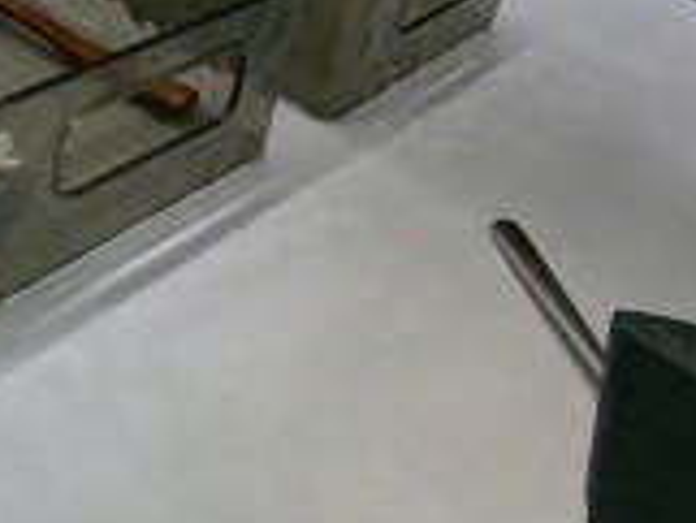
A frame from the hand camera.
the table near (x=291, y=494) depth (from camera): 26cm
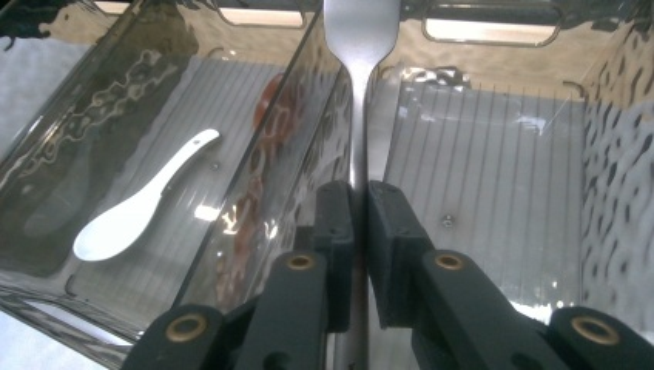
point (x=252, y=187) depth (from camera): 19cm
